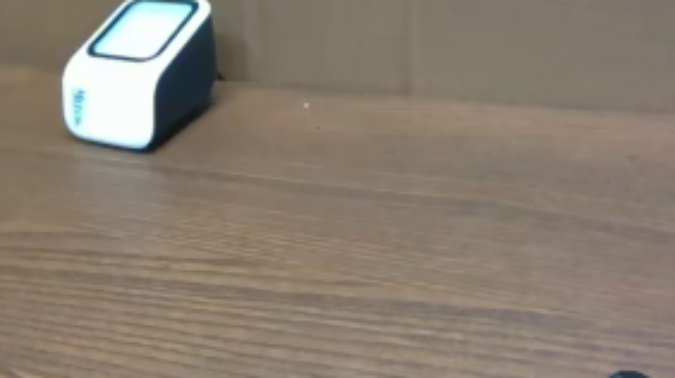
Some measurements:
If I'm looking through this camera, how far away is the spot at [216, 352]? 15.3 inches
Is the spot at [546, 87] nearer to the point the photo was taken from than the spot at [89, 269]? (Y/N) N
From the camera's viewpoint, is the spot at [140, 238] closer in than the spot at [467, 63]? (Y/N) Y
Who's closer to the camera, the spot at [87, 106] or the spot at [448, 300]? The spot at [448, 300]
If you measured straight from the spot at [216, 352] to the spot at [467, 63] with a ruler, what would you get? 13.5 inches
